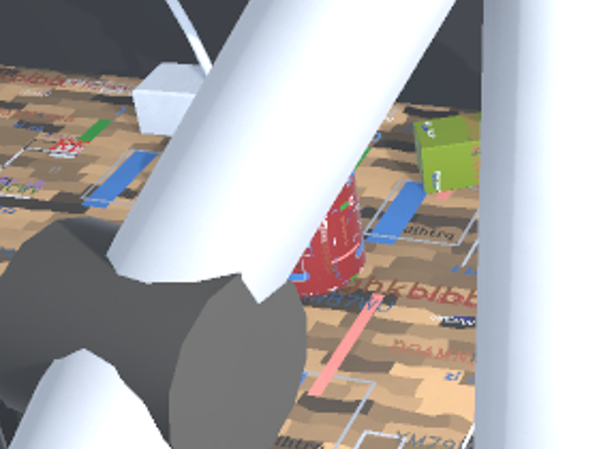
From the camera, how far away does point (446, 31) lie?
118.4 centimetres

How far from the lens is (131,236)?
0.350 metres

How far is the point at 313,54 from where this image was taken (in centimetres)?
32.8

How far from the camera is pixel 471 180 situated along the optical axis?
1025 mm

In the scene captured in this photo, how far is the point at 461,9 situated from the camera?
1168mm

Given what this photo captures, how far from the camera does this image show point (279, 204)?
33.8cm
